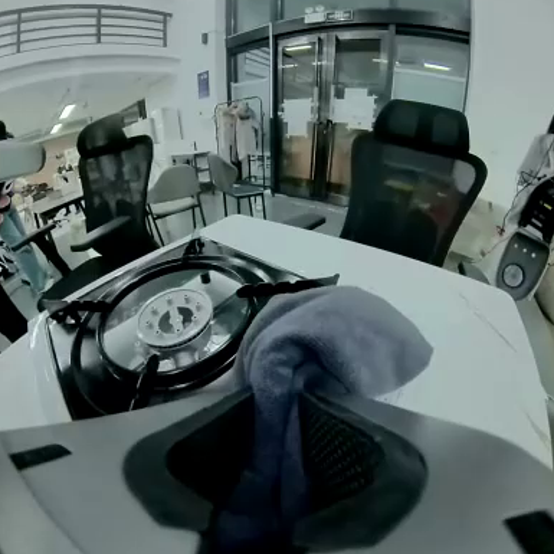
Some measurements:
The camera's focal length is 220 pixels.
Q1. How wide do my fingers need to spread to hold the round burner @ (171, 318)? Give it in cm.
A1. 6.7 centimeters

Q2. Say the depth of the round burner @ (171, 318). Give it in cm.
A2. 17.3 centimeters

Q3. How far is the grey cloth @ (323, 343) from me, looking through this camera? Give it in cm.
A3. 10.0 centimeters

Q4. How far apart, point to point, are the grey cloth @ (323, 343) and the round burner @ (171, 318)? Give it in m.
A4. 0.134 meters

